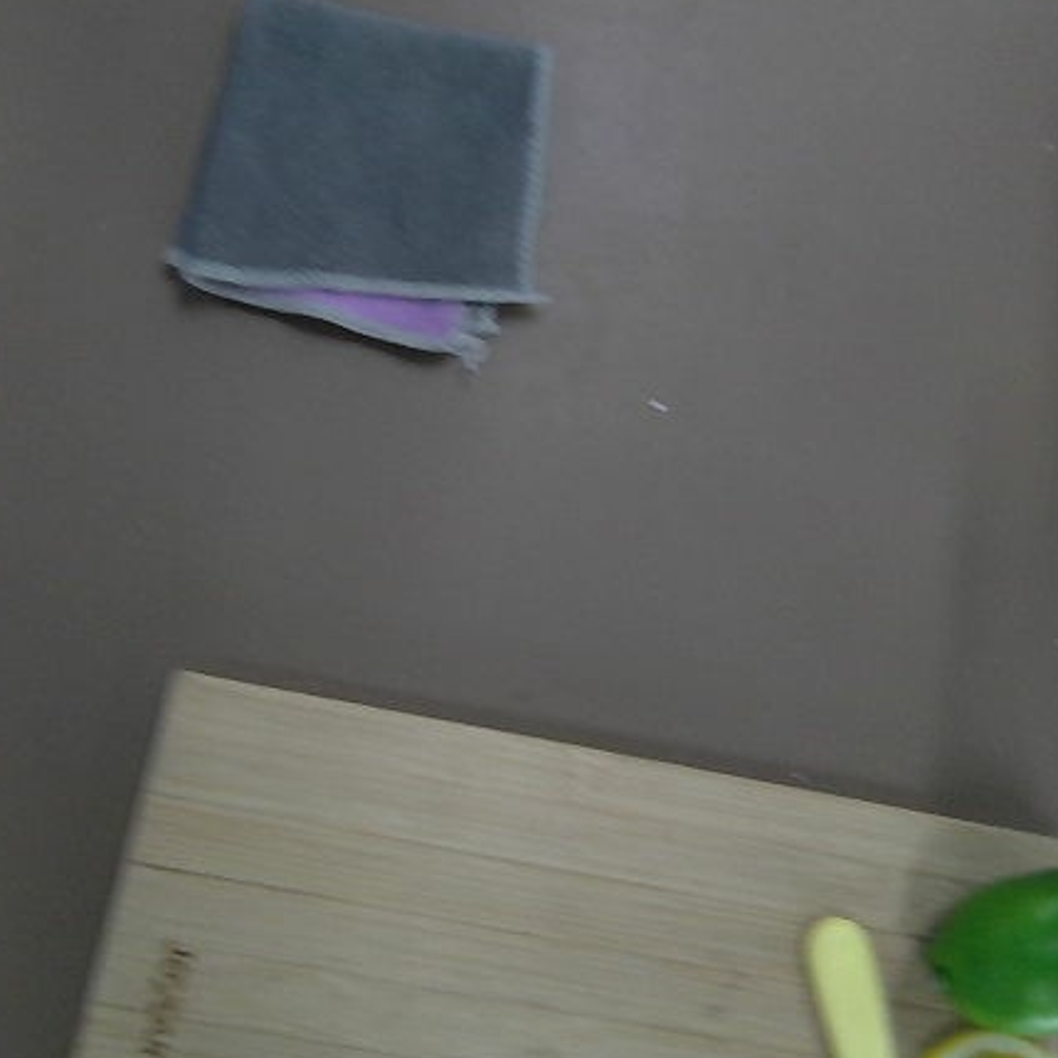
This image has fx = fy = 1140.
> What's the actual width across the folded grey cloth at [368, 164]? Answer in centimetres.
The estimated width of the folded grey cloth at [368, 164] is 12.8 centimetres.
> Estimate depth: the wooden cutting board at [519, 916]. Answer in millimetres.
From where the picture was taken, the wooden cutting board at [519, 916] is about 383 millimetres away.
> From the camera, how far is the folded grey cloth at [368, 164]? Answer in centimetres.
The camera sees the folded grey cloth at [368, 164] at a depth of 43.3 centimetres.
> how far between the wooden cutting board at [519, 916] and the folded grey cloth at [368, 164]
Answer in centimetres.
The Euclidean distance from the wooden cutting board at [519, 916] to the folded grey cloth at [368, 164] measures 27.8 centimetres.
